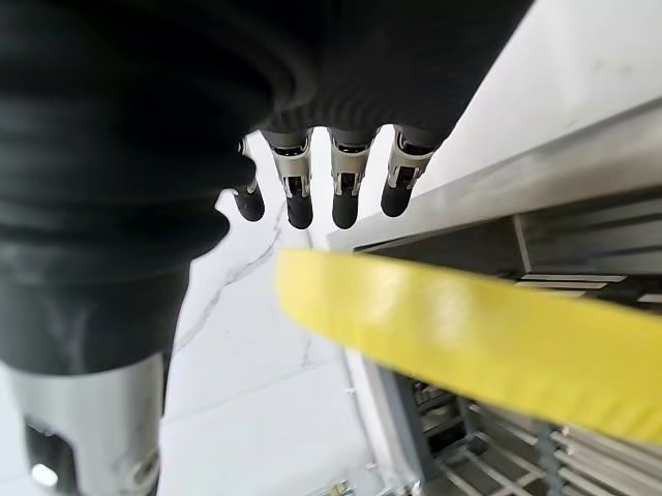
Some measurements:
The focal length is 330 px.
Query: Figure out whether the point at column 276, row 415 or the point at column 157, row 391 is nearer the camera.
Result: point at column 157, row 391
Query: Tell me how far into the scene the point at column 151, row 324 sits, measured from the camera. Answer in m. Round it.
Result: 0.06
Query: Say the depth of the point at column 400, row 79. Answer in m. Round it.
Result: 0.07
